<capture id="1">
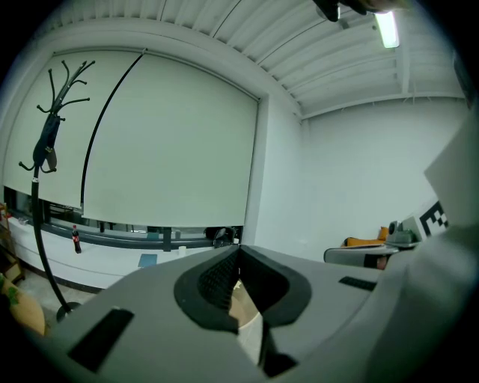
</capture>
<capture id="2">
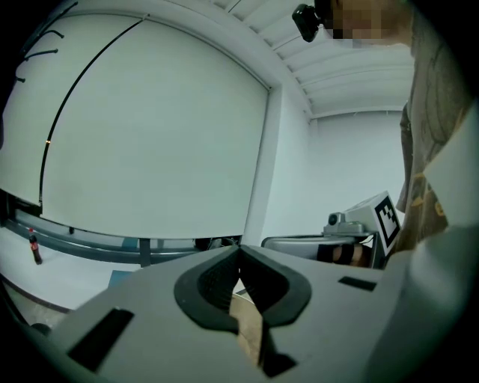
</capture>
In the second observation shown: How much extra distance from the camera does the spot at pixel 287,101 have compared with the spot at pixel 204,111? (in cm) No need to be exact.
40
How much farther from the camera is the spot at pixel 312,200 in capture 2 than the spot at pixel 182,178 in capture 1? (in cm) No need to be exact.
60
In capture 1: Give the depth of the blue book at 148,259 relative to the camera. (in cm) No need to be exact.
74
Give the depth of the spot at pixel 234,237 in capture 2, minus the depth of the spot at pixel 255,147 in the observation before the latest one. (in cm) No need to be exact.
-32
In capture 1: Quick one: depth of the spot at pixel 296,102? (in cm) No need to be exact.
165
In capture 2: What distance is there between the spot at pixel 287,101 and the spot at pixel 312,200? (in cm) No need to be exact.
147
